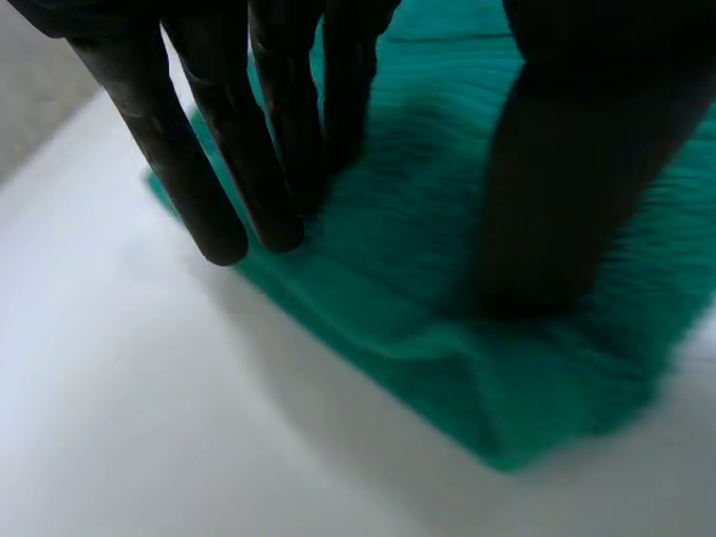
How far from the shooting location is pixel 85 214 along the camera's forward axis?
310mm

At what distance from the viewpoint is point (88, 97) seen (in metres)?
0.498

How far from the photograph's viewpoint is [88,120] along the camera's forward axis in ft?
1.343

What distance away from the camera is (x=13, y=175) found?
403 mm

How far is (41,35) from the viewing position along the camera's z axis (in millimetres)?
459

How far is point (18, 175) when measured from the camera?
0.399 meters
